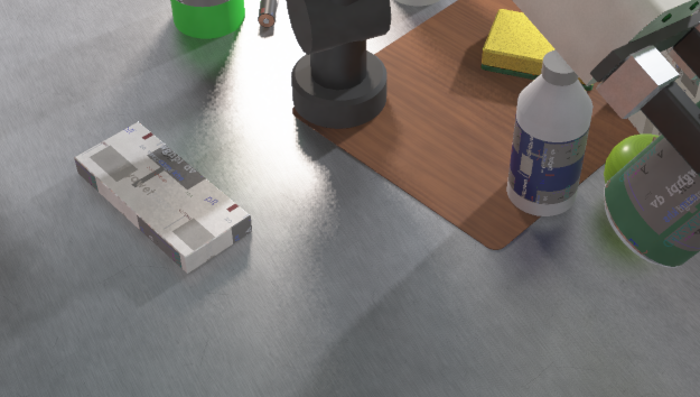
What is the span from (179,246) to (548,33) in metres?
0.509

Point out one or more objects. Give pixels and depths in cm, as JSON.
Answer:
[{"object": "box", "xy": [164, 196], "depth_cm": 99.2}, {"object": "bottle", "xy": [549, 140], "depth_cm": 93.6}, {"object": "battery", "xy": [268, 2], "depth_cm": 119.2}]

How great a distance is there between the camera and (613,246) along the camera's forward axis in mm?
976

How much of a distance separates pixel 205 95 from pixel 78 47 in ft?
0.514

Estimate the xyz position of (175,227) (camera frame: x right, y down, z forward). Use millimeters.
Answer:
(-148, 24, 967)

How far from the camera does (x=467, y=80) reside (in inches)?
44.43

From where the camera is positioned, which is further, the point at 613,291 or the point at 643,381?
the point at 613,291

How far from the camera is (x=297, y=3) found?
1.012 meters

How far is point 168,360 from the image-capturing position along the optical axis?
35.30 inches

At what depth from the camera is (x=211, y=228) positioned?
966 millimetres

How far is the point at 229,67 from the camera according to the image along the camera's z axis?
114.7cm

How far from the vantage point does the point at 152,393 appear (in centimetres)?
87.5

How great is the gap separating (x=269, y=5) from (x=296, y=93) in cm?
15.7

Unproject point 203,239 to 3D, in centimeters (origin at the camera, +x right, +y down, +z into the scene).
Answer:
(-12.3, 3.4, 95.7)

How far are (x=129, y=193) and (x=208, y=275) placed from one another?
0.108m

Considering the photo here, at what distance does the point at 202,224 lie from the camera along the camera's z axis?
969mm
